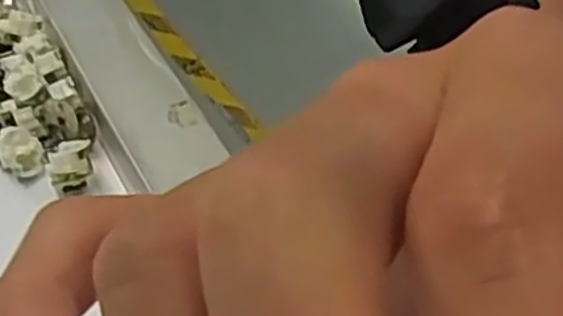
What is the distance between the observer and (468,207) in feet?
0.277

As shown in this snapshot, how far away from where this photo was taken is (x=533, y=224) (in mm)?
83

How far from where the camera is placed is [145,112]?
0.271 meters

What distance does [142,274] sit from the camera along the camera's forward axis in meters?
0.095

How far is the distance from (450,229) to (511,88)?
2.6cm

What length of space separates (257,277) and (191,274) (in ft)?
0.059

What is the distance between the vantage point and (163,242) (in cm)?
9.7

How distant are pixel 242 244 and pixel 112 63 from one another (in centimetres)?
22.4

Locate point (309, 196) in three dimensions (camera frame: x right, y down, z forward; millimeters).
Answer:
(3, 4, 82)

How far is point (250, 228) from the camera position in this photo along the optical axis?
0.265 feet

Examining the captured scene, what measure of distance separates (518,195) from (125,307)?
0.046 metres

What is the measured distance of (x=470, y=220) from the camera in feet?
0.275

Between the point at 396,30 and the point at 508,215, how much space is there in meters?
0.147

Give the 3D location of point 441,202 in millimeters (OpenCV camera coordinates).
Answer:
(17, 5, 86)

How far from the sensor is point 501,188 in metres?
0.085

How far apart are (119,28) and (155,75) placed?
3.3cm

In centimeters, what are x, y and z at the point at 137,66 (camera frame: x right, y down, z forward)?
(-5.1, -3.2, 29.2)

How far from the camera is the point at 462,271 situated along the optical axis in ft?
0.273
